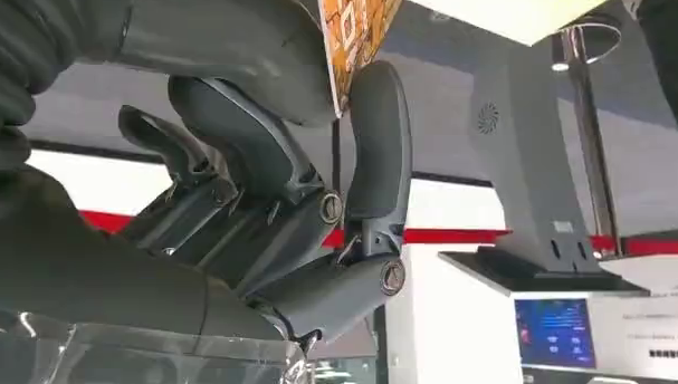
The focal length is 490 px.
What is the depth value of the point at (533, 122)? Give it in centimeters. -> 134.7 cm.
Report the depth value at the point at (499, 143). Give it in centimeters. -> 137.9 cm.
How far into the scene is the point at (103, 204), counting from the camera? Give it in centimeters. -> 291.5 cm.
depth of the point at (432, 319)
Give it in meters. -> 3.490 m.
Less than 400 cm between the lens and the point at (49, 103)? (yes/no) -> Yes.
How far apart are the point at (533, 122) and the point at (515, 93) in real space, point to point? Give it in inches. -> 3.8 in.
